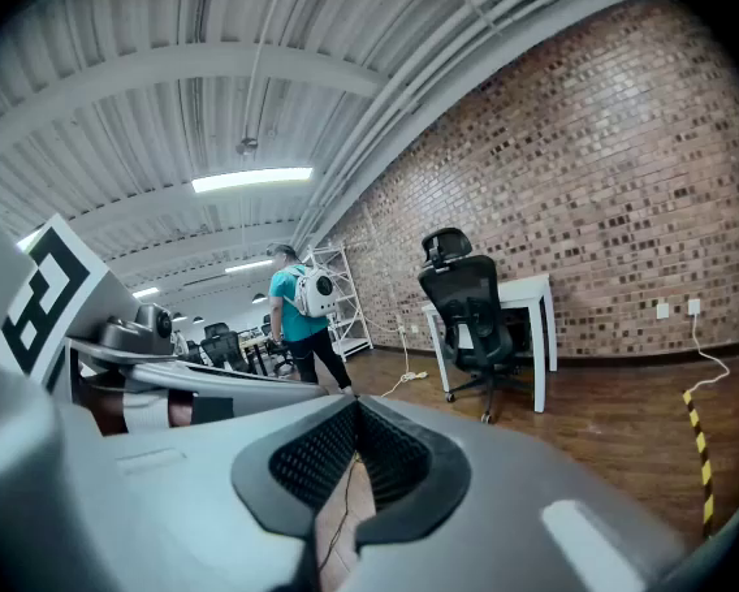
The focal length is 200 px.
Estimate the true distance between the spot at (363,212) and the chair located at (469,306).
Best guess: 2.14m.
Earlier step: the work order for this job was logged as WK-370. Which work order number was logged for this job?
The work order was logged as WK-370.
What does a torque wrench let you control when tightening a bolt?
The tightening torque applied
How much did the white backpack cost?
Can't tell from the photo
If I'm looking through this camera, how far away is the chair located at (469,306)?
It's about 1.12m away.
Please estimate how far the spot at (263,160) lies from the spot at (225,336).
Around 2.31m, point to point.
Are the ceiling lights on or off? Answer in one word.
On
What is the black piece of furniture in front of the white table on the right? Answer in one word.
Chair
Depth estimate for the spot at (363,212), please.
Depth: 2.70m.
